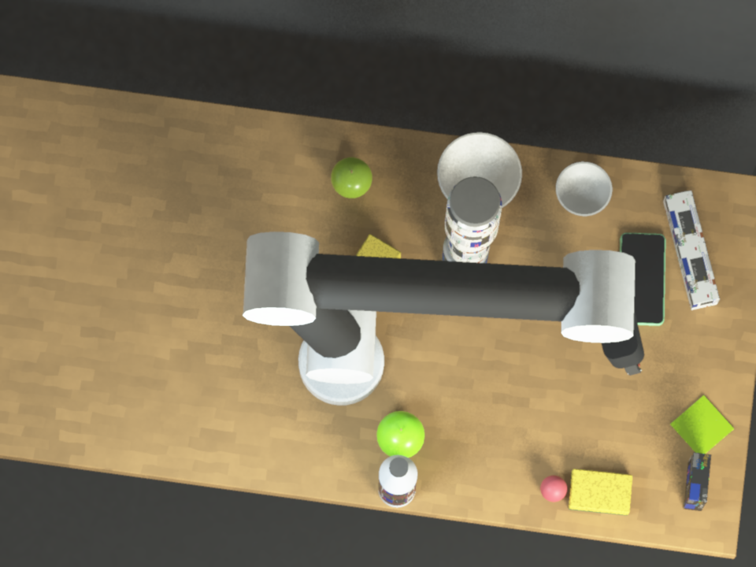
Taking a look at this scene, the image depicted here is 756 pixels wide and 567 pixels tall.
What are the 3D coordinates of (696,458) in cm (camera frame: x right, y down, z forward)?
(50.7, 27.9, 505.8)

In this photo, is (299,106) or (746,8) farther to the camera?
(299,106)

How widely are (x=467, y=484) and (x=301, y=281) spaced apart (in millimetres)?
667

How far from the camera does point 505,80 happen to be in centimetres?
553.0

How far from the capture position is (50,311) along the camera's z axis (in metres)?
5.193

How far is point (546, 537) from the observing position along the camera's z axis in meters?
6.028

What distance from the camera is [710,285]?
517.6cm

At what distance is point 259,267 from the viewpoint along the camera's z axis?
4.611 metres

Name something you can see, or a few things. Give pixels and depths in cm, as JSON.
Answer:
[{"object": "tile", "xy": [702, 426], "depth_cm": 515.3}, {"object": "box", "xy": [691, 250], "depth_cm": 519.1}]

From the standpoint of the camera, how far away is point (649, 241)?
5.224 meters

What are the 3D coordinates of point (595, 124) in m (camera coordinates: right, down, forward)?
(0.391, -0.285, 5.701)

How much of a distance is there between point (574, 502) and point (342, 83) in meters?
0.986

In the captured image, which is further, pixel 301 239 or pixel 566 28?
pixel 566 28

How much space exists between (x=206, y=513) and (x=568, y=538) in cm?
68.8

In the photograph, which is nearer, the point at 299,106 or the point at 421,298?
the point at 421,298

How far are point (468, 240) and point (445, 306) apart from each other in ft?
0.974

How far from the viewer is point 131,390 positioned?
5.161m

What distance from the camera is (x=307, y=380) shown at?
5.132 m
